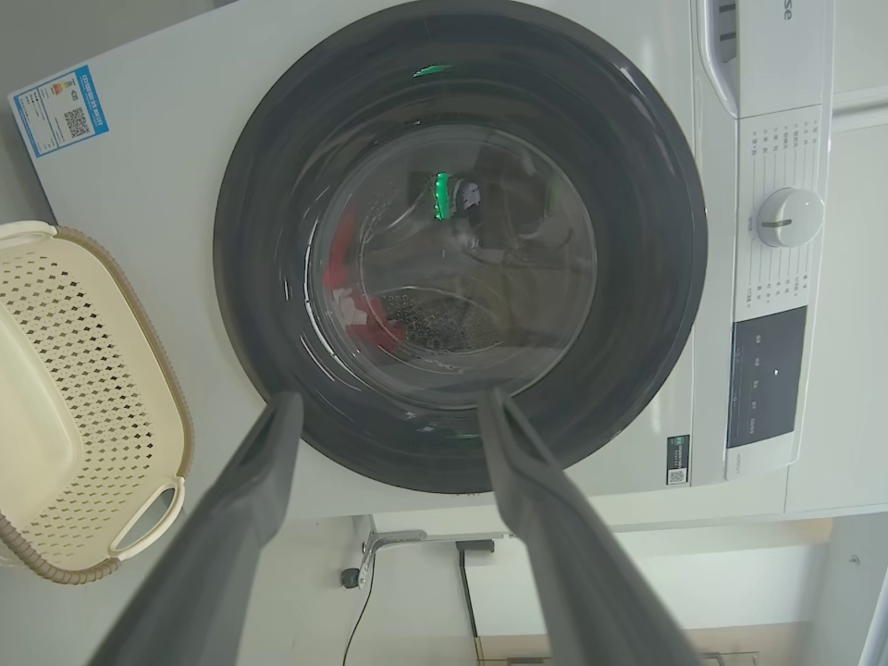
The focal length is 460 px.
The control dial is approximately 5.3 cm in width.
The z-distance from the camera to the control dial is 37.0 cm.
